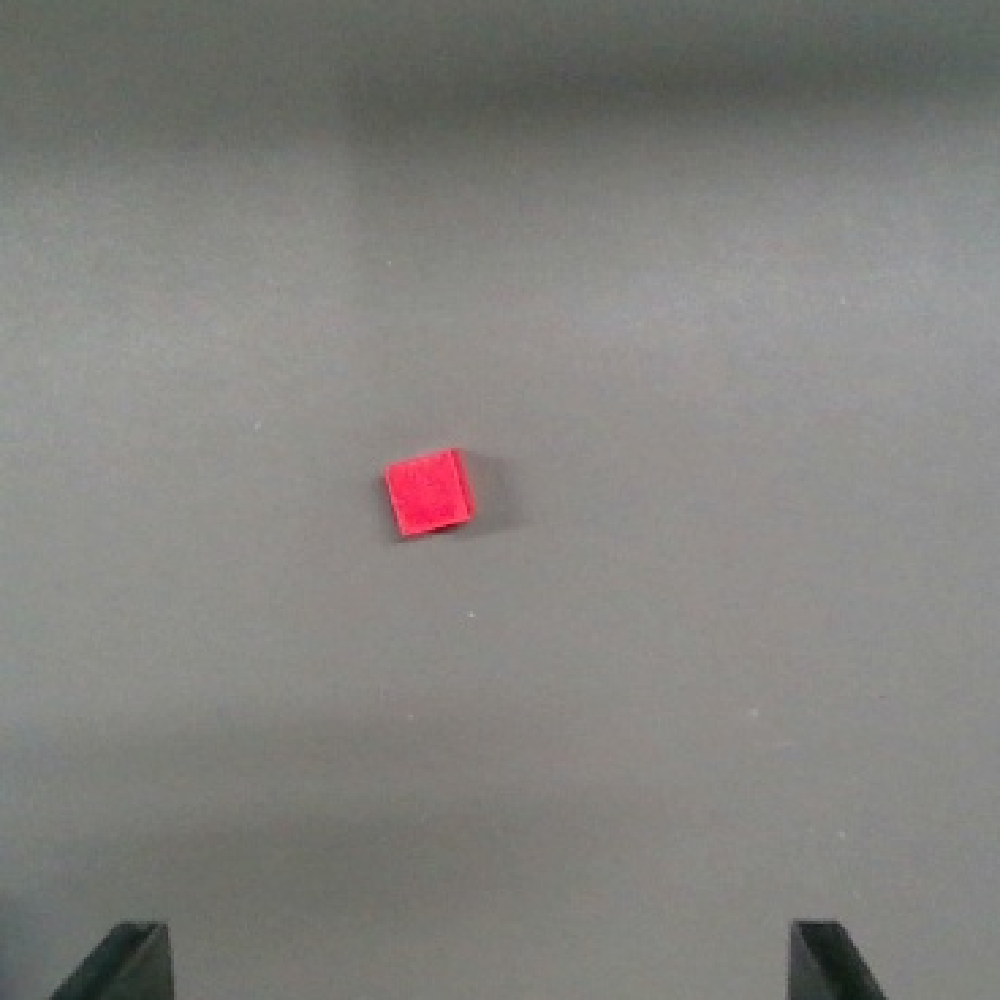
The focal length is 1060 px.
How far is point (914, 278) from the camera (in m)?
0.541
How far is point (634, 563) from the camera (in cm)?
56.6
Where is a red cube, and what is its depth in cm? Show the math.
Pixel: (427, 485)
Edges: (421, 455), (440, 529)
Apparent span = √((440 - 421)² + (529 - 455)²) = 76 px
True span ≈ 4.0 cm
Depth = focal length · true span / apparent span = 1060 · 4.0 / 76 = 55.8 cm
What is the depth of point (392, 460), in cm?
56.2
